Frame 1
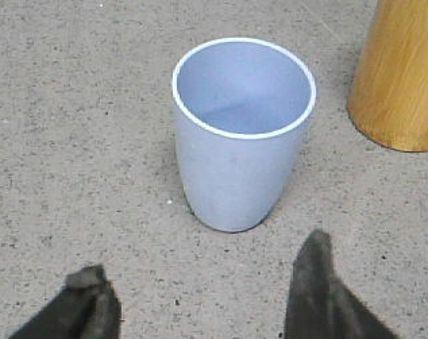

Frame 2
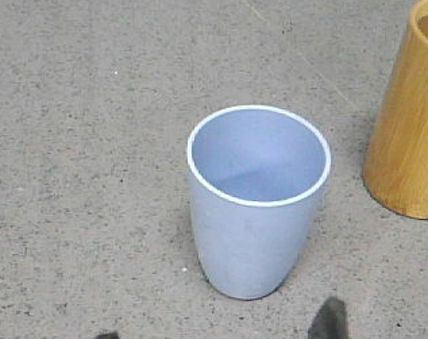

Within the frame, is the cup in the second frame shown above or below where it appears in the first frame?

below

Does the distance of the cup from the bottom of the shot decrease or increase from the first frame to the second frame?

decrease

